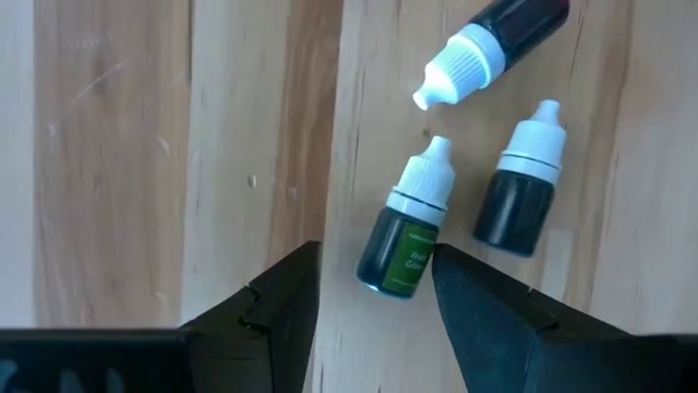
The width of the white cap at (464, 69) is 15 mm.
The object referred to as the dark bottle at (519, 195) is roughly 48 mm long.
